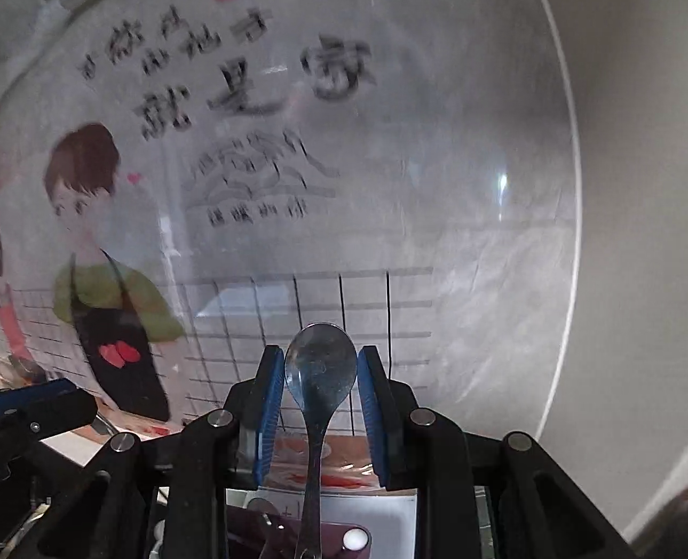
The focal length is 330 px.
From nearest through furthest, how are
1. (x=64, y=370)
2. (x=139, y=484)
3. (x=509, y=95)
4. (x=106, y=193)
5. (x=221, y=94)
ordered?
(x=139, y=484) < (x=509, y=95) < (x=221, y=94) < (x=106, y=193) < (x=64, y=370)

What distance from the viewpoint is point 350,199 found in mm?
263

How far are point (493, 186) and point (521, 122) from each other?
64 millimetres

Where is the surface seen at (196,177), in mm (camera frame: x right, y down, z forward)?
(-135, -94, 271)

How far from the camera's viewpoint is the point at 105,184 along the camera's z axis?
283 mm

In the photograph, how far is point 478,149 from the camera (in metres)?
0.237

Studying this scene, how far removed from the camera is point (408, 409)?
0.085 m

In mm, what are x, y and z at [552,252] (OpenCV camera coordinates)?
(191, -23, 255)

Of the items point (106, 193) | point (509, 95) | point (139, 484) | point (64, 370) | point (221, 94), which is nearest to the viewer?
point (139, 484)

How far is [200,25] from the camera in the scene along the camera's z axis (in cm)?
22.0

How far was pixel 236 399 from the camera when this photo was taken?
8.6cm

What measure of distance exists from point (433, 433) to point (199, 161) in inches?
11.29

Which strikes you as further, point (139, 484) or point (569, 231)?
point (569, 231)

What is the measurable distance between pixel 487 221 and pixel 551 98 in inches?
5.12

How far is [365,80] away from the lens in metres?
0.229

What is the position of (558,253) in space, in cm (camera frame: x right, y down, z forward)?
(19.7, -2.2, 25.4)

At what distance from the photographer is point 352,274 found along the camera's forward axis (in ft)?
0.932

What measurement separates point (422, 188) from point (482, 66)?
4.79 inches

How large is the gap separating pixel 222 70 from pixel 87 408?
281 mm

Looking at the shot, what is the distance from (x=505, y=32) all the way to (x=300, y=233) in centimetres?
26.1

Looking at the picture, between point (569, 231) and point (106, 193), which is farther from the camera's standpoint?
point (106, 193)

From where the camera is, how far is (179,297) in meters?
0.315

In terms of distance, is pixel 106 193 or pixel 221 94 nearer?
pixel 221 94
